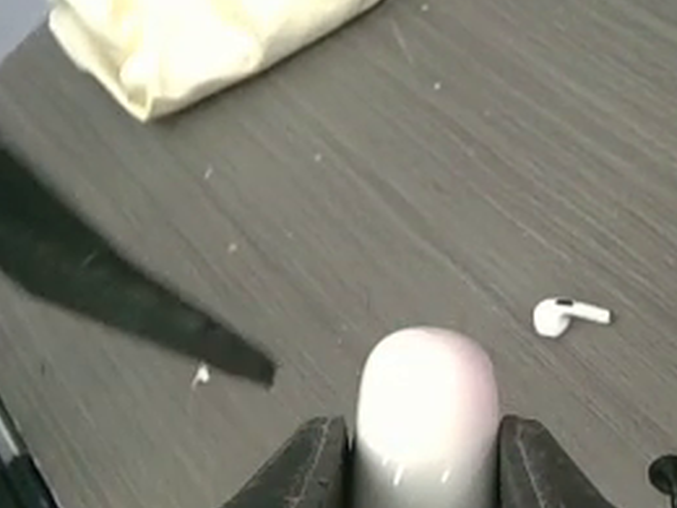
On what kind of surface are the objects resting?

A grey wood-grain surface

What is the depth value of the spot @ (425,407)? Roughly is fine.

~13 cm.

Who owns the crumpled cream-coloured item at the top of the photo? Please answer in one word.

Indeterminable

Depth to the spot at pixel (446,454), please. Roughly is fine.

~13 cm.

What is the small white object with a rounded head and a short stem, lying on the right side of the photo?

A wireless earbud

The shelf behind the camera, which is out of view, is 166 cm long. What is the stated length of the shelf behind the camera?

The shelf behind the camera is stated to be 166 cm long.

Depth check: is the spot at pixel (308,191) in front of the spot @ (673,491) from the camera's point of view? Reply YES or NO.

NO.

